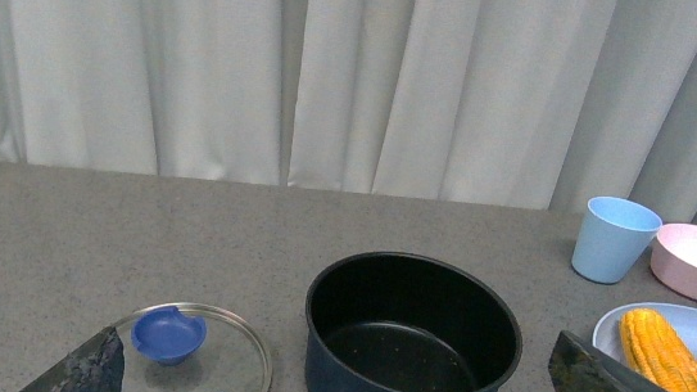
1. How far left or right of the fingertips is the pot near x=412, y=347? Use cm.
right 10.9 centimetres
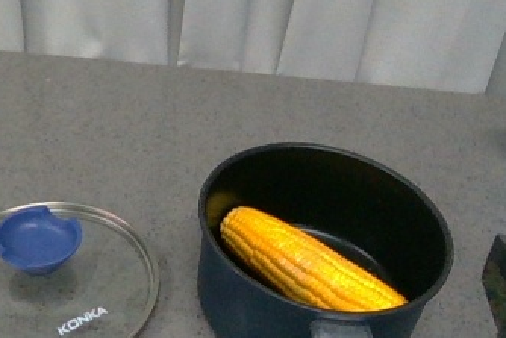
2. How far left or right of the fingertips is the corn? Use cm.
right 7.2 centimetres
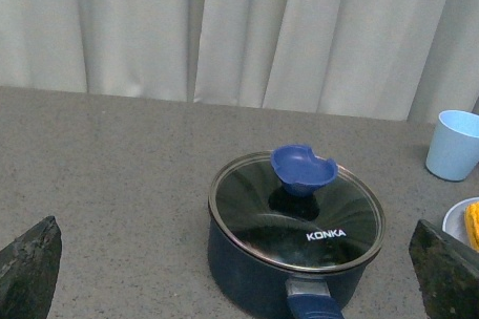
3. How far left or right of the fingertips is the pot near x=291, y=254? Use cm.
right 7.1 centimetres
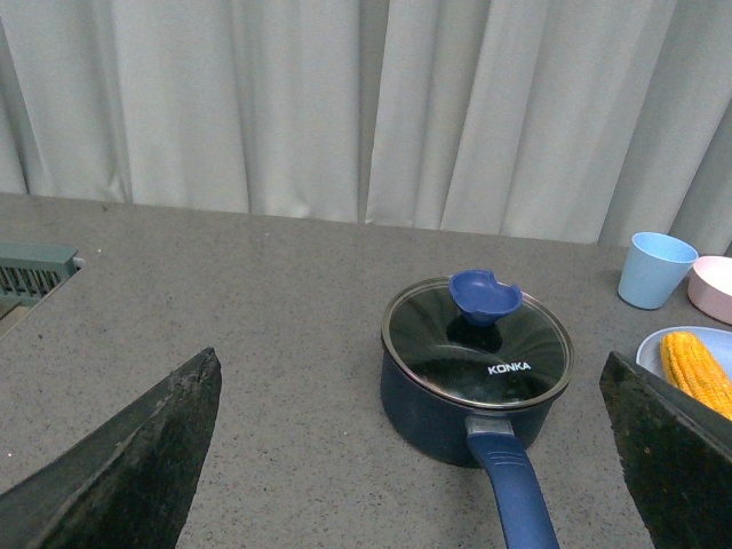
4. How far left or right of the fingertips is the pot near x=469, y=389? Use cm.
right 6.9 centimetres
